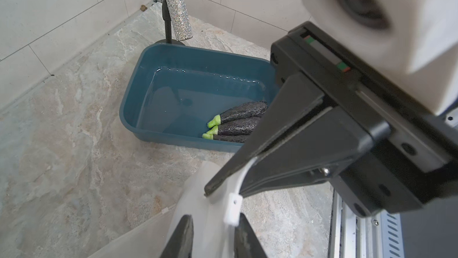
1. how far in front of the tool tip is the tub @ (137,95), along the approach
34.7cm
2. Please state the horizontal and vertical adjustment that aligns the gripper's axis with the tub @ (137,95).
17.5cm to the left; 8.7cm down
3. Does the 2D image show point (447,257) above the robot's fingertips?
no
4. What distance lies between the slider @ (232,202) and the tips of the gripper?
1.3cm
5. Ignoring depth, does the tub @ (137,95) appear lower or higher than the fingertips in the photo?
higher
